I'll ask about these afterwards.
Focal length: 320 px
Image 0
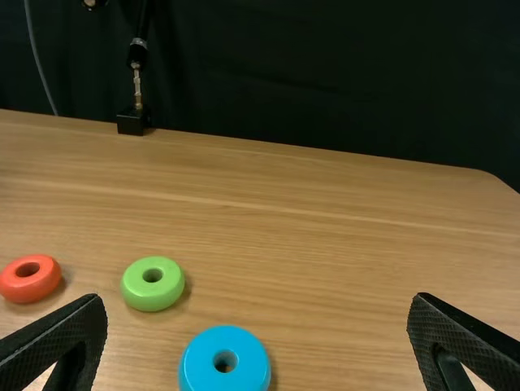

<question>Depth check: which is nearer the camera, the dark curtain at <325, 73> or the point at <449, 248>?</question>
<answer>The point at <449, 248>.</answer>
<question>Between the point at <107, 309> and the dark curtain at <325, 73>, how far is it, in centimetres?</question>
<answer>57.6 centimetres.</answer>
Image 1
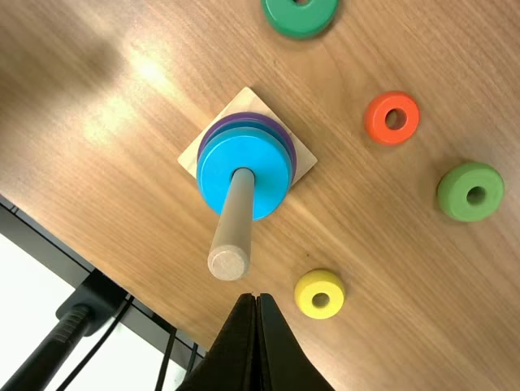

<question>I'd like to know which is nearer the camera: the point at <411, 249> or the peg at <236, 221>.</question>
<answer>The peg at <236, 221>.</answer>
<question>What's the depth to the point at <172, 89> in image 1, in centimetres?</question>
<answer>26.2 centimetres.</answer>
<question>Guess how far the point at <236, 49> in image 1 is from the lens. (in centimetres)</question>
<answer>25.2 centimetres.</answer>
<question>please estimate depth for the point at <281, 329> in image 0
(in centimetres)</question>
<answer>26.5 centimetres.</answer>
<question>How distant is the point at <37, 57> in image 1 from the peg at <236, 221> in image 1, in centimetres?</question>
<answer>24.6 centimetres.</answer>
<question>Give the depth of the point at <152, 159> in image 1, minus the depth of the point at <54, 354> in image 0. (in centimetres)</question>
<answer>20.7 centimetres.</answer>
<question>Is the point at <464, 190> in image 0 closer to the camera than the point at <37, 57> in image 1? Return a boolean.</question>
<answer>False</answer>
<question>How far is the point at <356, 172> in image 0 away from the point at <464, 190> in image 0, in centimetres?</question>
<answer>19.2 centimetres.</answer>
